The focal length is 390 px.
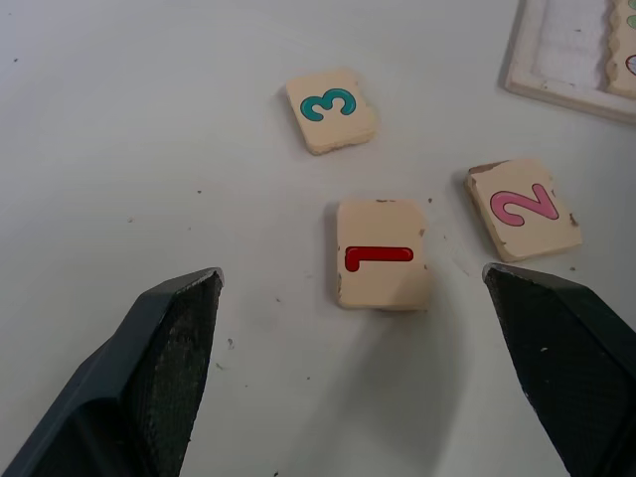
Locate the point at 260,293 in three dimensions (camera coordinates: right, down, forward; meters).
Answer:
(-0.018, 0.017, 0.119)

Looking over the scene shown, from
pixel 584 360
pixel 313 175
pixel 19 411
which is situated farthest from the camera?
pixel 313 175

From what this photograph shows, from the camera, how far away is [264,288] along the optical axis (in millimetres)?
120

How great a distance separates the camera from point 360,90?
0.516 ft

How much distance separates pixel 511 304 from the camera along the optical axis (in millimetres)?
89

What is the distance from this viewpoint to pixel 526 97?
155mm

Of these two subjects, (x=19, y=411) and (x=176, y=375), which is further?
(x=19, y=411)

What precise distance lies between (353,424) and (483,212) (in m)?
0.077

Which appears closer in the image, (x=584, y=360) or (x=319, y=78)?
(x=584, y=360)

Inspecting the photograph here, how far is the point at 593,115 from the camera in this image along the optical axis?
0.490ft

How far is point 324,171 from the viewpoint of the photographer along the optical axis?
14.0cm

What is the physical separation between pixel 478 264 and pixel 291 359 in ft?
0.212

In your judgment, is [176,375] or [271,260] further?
[271,260]

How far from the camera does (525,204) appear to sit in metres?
0.128

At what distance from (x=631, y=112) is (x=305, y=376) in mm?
156

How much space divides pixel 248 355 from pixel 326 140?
7.8 centimetres

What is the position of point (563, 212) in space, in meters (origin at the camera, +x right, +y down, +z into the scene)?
(0.081, -0.008, 0.127)

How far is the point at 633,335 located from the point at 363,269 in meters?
0.067

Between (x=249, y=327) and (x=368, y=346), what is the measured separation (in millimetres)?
35

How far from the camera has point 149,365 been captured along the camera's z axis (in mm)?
61

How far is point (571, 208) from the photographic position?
0.431 feet

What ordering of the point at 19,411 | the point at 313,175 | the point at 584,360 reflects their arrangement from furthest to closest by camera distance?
1. the point at 313,175
2. the point at 19,411
3. the point at 584,360

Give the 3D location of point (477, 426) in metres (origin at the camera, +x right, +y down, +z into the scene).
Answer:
(0.042, 0.050, 0.101)
